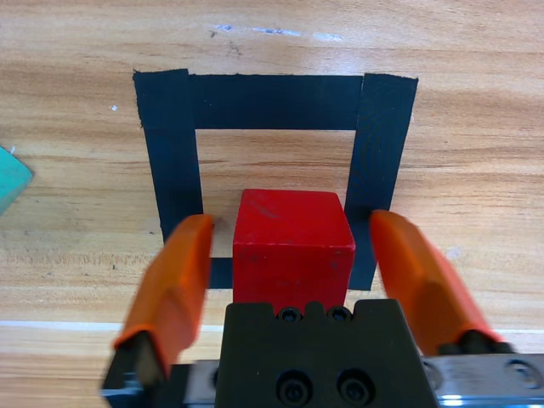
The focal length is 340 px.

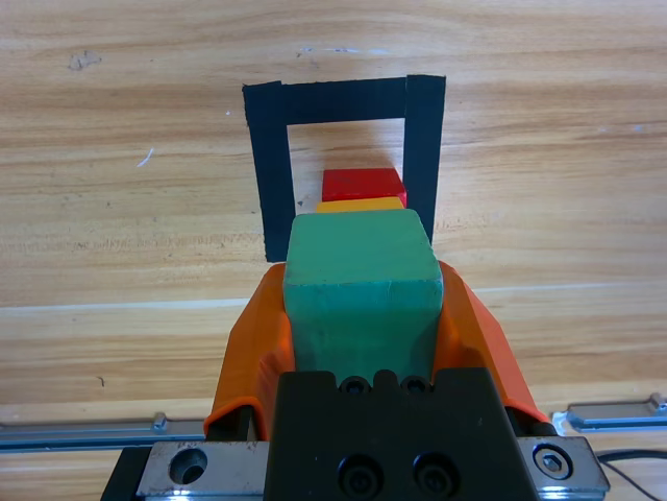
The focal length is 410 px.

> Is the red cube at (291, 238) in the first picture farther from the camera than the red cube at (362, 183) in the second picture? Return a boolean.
False
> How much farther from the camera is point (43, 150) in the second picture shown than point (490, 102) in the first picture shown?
9.7 centimeters
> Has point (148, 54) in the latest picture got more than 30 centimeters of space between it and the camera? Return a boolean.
False
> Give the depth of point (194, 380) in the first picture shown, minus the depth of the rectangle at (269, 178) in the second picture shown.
-15.7 centimeters
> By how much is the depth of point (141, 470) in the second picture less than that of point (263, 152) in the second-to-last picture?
6.0 centimeters
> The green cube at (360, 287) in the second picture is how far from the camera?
10.4 centimeters
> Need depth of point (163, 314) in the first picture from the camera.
8.8 centimeters
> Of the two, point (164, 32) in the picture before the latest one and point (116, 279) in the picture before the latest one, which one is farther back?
Point (116, 279) in the picture before the latest one
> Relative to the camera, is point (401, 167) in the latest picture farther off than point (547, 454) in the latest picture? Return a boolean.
True
